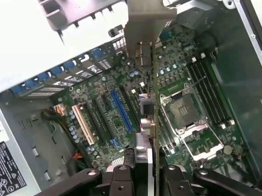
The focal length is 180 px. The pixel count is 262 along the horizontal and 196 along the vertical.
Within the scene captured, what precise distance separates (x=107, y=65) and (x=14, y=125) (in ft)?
0.575

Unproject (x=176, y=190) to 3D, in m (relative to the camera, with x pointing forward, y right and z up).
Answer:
(0.082, 0.021, -0.043)

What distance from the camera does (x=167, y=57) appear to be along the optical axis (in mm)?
369

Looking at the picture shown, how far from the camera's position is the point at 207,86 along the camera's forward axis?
1.203ft

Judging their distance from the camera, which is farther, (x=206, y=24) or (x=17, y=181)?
(x=206, y=24)

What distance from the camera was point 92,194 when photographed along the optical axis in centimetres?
9.4

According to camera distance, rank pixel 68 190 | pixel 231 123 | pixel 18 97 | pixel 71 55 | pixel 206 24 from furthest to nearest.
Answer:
pixel 231 123
pixel 206 24
pixel 18 97
pixel 71 55
pixel 68 190

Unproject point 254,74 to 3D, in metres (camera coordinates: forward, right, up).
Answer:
(0.246, 0.172, 0.034)

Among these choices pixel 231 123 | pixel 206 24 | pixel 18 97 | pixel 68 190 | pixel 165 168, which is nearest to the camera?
pixel 68 190

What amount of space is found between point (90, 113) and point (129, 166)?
27.1 centimetres

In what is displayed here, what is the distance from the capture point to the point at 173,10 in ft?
0.305

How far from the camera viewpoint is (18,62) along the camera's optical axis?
38.5cm

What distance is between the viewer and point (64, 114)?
35.8cm

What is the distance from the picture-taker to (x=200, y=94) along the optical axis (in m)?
0.367

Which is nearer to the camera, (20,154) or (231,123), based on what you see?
(20,154)

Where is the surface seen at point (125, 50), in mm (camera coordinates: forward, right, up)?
(353, -11, 92)

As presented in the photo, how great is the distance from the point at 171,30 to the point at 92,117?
0.771 feet

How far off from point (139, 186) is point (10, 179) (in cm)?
20.3

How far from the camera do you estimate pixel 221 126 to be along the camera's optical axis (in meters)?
0.356

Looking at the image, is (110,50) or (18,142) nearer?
(18,142)

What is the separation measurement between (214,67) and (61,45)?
324mm

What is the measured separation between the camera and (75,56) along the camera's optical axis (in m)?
0.222

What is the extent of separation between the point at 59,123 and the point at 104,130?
0.089 meters
